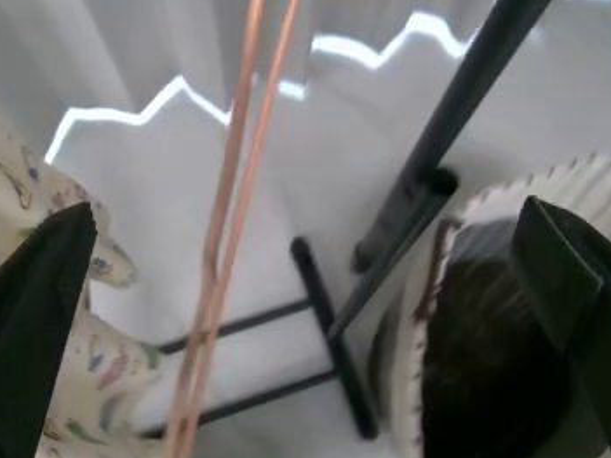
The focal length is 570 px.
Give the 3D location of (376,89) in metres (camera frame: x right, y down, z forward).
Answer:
(0.160, -0.316, 1.291)

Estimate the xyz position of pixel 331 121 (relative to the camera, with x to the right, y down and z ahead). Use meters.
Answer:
(0.056, -0.241, 1.265)

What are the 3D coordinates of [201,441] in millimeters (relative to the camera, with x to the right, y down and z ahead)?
(-195, 395, 1028)

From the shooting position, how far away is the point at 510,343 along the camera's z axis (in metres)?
1.078

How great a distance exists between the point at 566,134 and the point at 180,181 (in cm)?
87.0

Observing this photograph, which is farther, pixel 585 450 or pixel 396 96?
pixel 396 96

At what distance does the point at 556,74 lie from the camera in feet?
4.438

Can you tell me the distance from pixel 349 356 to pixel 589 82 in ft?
2.834

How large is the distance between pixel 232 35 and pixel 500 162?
0.647m

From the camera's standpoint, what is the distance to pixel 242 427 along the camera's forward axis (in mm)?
1042

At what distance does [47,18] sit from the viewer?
2.924ft

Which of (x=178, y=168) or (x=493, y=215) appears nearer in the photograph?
(x=493, y=215)

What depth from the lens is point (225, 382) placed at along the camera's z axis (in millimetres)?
1067

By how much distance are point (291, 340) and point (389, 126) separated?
518 millimetres

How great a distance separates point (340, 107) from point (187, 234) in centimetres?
44.7

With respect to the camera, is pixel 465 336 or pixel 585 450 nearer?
pixel 585 450

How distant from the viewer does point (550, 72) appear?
1354mm

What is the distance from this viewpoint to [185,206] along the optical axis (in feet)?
3.852

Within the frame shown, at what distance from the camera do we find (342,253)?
1.149m

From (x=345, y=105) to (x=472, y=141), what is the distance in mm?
295

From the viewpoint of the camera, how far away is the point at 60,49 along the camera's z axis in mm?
972
